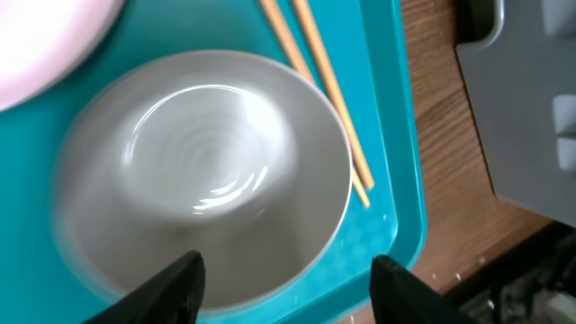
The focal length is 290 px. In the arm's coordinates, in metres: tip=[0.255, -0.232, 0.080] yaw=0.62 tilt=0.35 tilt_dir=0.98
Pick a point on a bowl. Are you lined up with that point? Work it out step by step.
Bowl: at (204, 166)
Where the gripper would land: (240, 177)
Error right in the picture ≈ -0.019 m
Error up in the picture ≈ 0.009 m
Picture right, in the arm's axes = (cos(yaw), sin(yaw)) = (cos(0.62), sin(0.62)) = (0.814, 0.581)
Picture up, in the arm's axes = (-sin(yaw), cos(yaw)) = (-0.581, 0.814)
Move = error right · picture right + error up · picture up = -0.019 · (0.814, 0.581) + 0.009 · (-0.581, 0.814) = (-0.021, -0.004) m
Goal = tip + move = (0.255, -0.232) + (-0.021, -0.004) = (0.234, -0.236) m
Distance to move = √((-0.021)² + (-0.004)²) = 0.021 m
Lined up (within 0.02 m)? 0.021 ≥ 0.02, so no
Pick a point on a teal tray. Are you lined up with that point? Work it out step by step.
Teal tray: at (165, 27)
Where the gripper would land: (240, 177)
Error right in the picture ≈ -0.032 m
Error up in the picture ≈ 0.078 m
Picture right, in the arm's axes = (cos(yaw), sin(yaw)) = (cos(0.62), sin(0.62)) = (0.814, 0.581)
Picture up, in the arm's axes = (-sin(yaw), cos(yaw)) = (-0.581, 0.814)
Move = error right · picture right + error up · picture up = -0.032 · (0.814, 0.581) + 0.078 · (-0.581, 0.814) = (-0.071, 0.045) m
Goal = tip + move = (0.255, -0.232) + (-0.071, 0.045) = (0.184, -0.187) m
Distance to move = √((-0.071)² + 0.045²) = 0.084 m
Lined up (within 0.02 m)? 0.084 ≥ 0.02, so no
